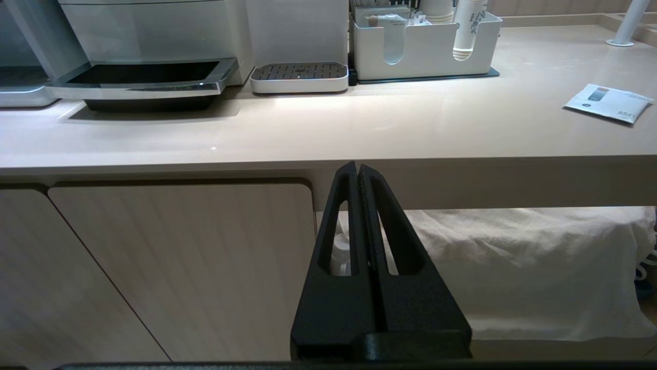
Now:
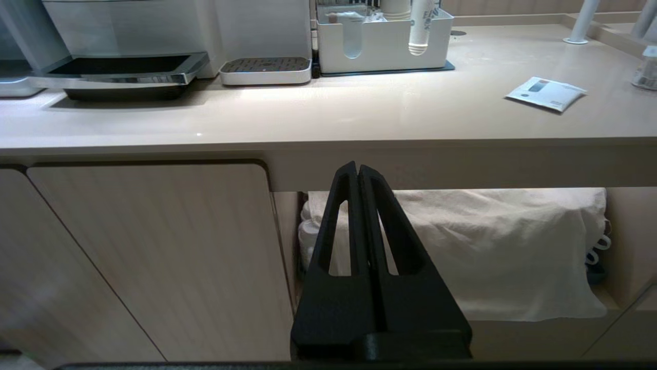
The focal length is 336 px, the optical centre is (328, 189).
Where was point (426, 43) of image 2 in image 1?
[471, 48]
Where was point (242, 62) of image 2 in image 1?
[272, 68]
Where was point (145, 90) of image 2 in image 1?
[172, 100]
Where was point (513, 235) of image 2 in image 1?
[557, 250]
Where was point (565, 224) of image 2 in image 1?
[615, 239]
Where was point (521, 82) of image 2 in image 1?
[577, 90]
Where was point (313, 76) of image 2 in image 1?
[350, 83]
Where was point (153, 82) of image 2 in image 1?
[180, 92]
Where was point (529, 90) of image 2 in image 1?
[589, 99]
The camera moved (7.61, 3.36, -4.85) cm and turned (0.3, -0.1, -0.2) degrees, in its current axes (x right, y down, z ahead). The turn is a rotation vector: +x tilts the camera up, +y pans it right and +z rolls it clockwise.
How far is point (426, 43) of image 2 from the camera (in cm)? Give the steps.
In image 1: (471, 48)
Lens distortion: small
Corrected for the turn = (471, 48) rotated by (-0.3, 0.1, 0.2) degrees = (472, 50)
Disparity in x = 472 - 426 = 46 px
Pixels from centre = 472 - 328 = 144 px
Depth = (focal length × move right - pixels from centre × move ahead) / disparity = (336 × 7.61 - 144 × (-4.85)) / 46 = (2556.96 - (-698.4)) / 46 = 3255.36 / 46 = 70.8 cm
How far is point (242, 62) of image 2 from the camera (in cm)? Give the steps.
In image 1: (272, 68)
Lens distortion: small
Corrected for the turn = (272, 68) rotated by (-0.3, 0.1, 0.2) degrees = (273, 70)
Disparity in x = 273 - 242 = 31 px
Pixels from centre = 273 - 328 = -55 px
Depth = (focal length × move right - pixels from centre × move ahead) / disparity = (336 × 7.61 - (-55) × (-4.85)) / 31 = (2556.96 - 266.75) / 31 = 2290.21 / 31 = 73.9 cm
